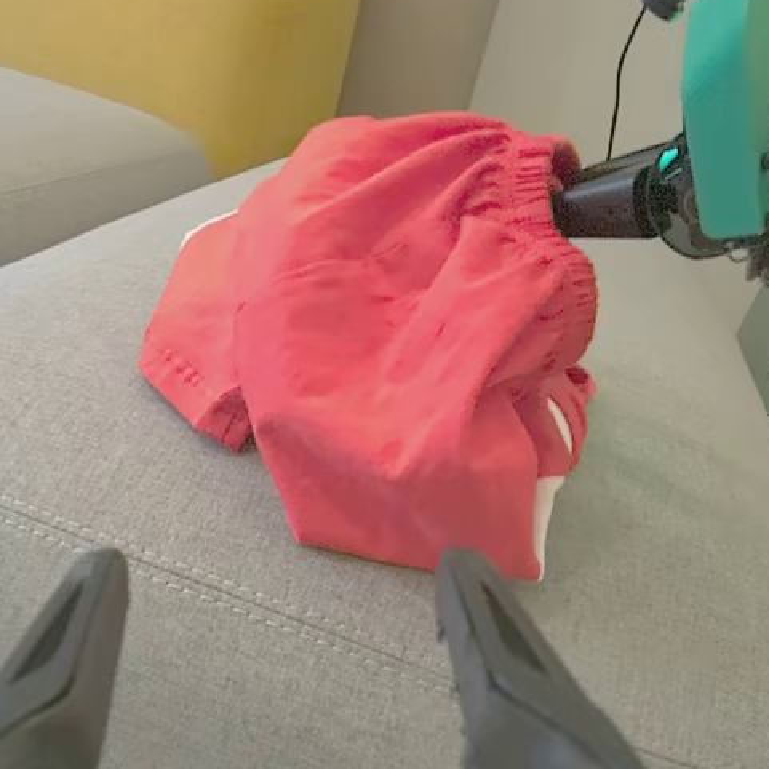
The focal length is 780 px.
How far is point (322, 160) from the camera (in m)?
0.308
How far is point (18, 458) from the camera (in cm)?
33.0
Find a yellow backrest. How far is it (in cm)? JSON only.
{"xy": [189, 19], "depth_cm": 95.8}
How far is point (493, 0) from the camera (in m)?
1.116
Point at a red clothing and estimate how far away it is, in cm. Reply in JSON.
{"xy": [366, 336], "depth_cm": 28.1}
